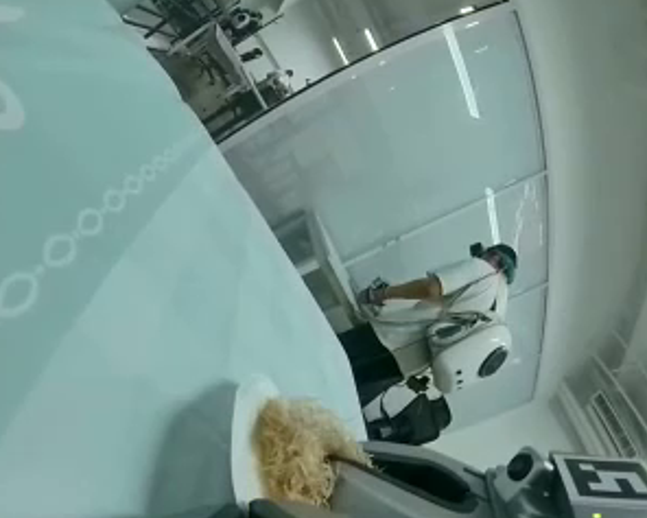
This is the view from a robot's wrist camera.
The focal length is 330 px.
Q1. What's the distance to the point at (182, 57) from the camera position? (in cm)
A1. 386.9 cm

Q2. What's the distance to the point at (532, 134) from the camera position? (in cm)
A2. 207.3 cm

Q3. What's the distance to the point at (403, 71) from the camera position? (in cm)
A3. 179.4 cm

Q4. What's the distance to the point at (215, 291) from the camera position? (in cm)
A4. 20.0 cm

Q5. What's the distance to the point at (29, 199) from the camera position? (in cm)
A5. 9.0 cm

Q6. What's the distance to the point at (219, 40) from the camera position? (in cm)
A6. 368.5 cm

